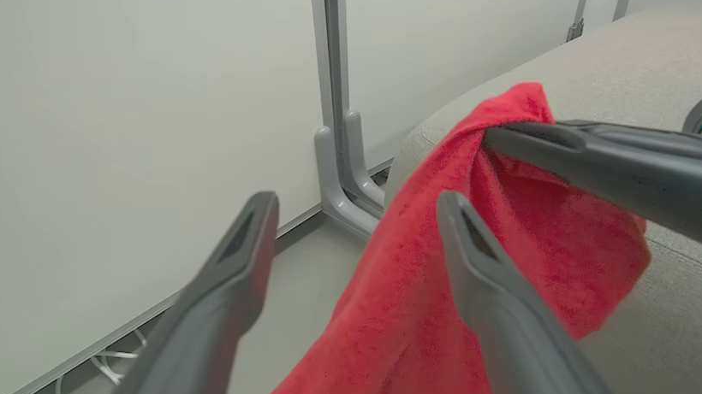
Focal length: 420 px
Kindly provide the distance between pixel <658, 302> and the red fabric @ <407, 307>. Give it in millimetres.

325 millimeters

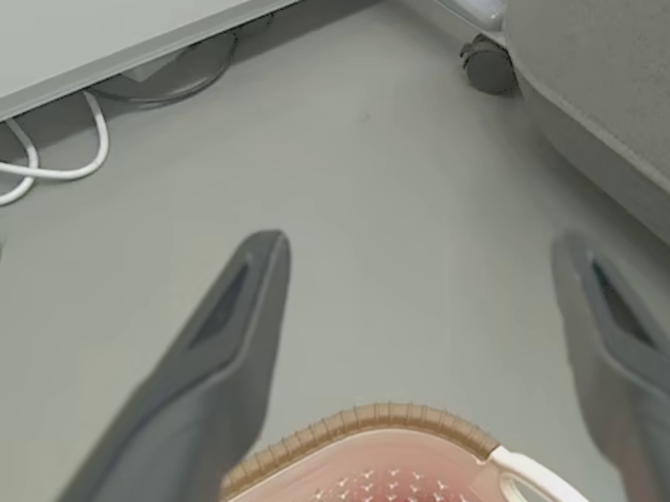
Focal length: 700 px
Kindly provide the distance between pixel <13, 223> and the basket @ <445, 488>. Give it in millimetres.

426 millimeters

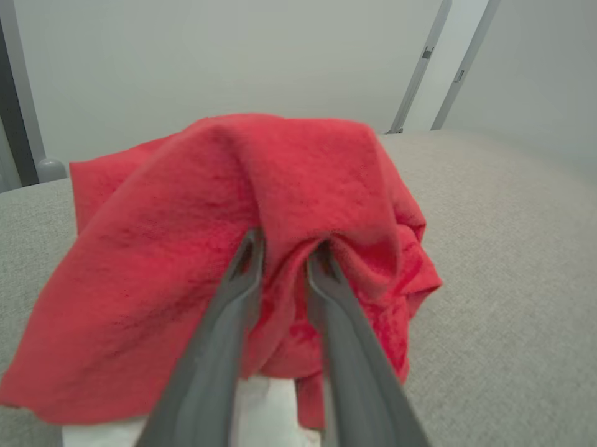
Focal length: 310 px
Kindly provide the distance between pixel <430, 19> and the seat @ <512, 280>. Give it in millimetres.

966 millimeters

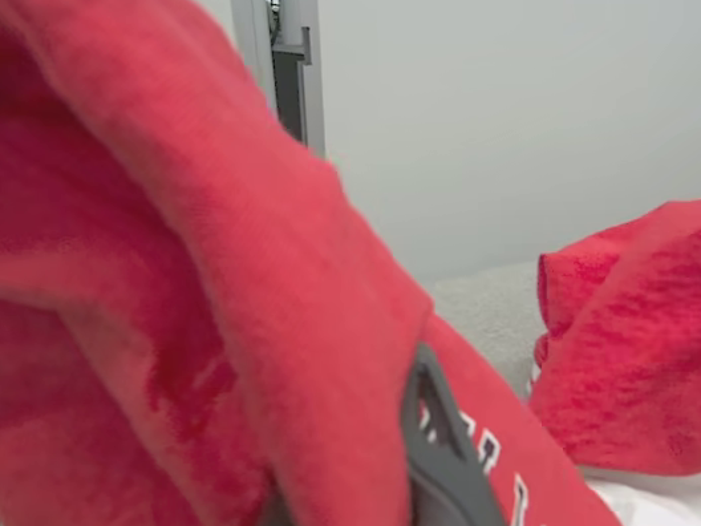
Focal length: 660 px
Kindly provide the distance between pixel <32, 496> and pixel <669, 303>. Give it in millimetres.

213 millimeters

